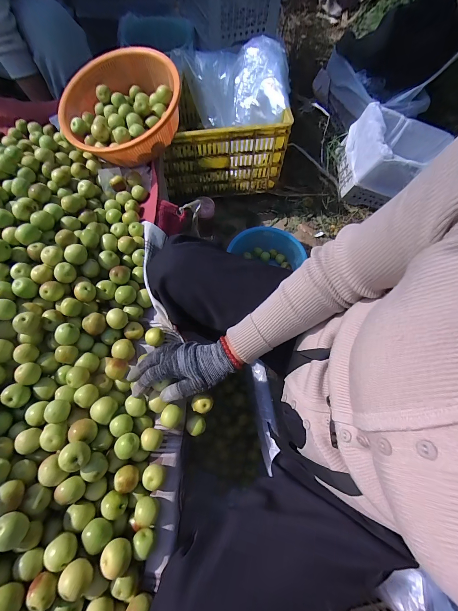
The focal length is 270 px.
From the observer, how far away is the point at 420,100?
112.6 cm

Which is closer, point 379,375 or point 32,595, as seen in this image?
point 379,375

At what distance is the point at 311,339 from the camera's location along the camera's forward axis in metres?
0.394

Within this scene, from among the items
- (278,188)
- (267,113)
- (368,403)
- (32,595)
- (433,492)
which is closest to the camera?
(433,492)

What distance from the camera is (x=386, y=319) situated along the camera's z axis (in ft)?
0.689

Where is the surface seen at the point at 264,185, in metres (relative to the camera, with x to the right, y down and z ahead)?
(0.141, -0.480, 1.084)

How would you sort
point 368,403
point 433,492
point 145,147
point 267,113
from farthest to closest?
1. point 267,113
2. point 145,147
3. point 368,403
4. point 433,492

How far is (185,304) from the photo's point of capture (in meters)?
0.465

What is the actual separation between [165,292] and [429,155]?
1.336 m

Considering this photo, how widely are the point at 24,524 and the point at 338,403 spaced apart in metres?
0.388

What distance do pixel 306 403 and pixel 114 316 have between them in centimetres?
33.3

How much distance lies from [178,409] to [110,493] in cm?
13.7

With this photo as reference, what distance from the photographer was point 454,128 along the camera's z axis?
121.8 cm

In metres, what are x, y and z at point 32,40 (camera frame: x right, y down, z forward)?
(-0.553, -0.742, 0.762)

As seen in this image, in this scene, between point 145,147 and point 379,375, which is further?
point 145,147

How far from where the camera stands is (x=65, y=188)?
1.859 ft

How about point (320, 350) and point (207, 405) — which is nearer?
point (320, 350)

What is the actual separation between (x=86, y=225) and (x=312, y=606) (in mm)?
658

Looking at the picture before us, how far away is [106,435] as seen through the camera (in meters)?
0.392

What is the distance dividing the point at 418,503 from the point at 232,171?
1.052 meters

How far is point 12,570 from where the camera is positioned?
1.025ft

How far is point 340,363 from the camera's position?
30.3cm

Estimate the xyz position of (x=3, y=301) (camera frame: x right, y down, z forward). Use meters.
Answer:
(-0.345, -0.006, 0.416)
